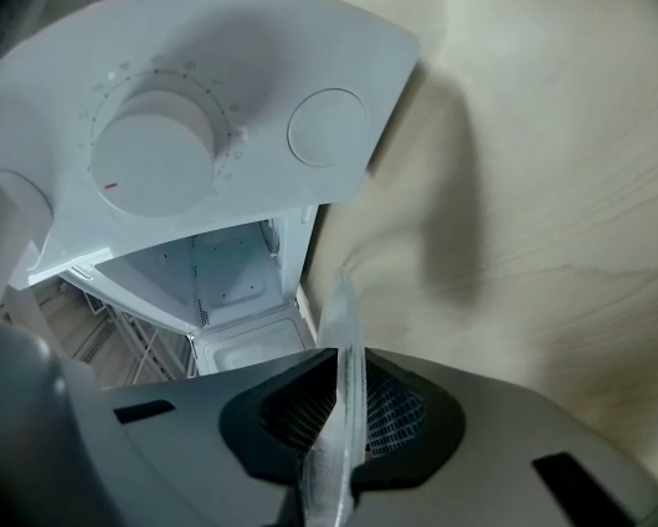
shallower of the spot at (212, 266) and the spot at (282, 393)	spot at (282, 393)
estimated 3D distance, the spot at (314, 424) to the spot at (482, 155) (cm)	15.7
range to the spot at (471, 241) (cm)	7.3
